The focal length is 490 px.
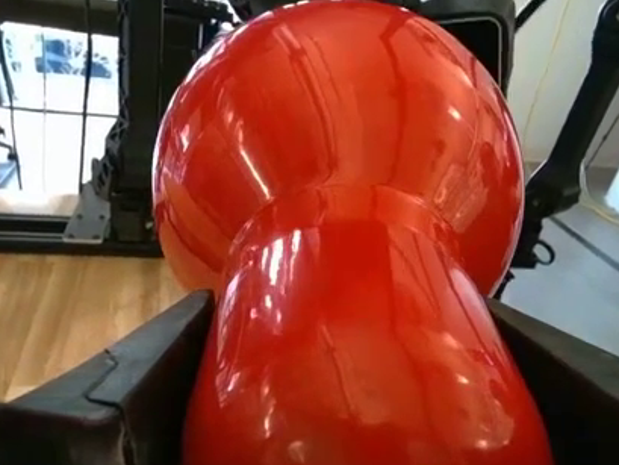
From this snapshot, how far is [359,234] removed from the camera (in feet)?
0.284

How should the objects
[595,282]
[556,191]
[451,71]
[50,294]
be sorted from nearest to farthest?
[451,71], [50,294], [556,191], [595,282]

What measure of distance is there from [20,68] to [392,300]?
11.282 ft

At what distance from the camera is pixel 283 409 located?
63mm

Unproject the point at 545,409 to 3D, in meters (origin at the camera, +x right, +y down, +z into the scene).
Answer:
(0.036, 0.027, 0.076)

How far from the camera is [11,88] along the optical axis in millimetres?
2591

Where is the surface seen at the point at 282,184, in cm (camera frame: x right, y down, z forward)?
(-0.6, -1.0, 10.2)

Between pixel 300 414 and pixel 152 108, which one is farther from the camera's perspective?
pixel 152 108

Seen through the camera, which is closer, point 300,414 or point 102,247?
point 300,414

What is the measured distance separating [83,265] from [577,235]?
9.474ft

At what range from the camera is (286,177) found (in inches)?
4.03

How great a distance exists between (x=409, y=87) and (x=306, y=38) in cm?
2.6

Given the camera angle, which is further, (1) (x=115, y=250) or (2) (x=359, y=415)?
(1) (x=115, y=250)

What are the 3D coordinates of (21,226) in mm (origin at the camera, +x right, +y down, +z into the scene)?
(-392, -8, 647)

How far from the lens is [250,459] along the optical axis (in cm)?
6.3

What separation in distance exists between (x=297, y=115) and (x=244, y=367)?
0.057 metres

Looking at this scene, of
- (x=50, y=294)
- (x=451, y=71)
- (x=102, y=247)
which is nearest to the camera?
(x=451, y=71)

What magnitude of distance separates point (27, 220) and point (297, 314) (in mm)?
700

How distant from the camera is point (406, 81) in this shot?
108 mm

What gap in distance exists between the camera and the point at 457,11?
238 millimetres

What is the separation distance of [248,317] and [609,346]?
89.92 inches

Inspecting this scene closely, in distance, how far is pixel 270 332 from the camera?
0.071m

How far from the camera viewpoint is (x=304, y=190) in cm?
10.1
